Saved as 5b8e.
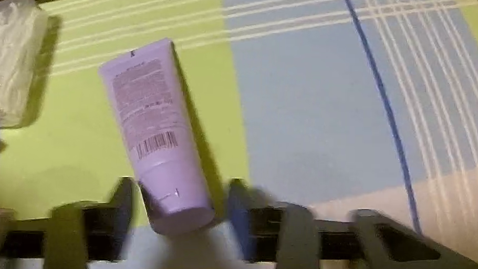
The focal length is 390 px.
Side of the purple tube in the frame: left.
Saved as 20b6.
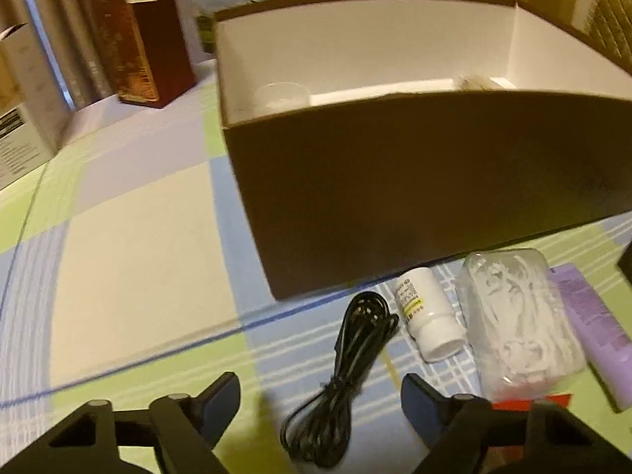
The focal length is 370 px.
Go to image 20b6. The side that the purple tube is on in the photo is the right.
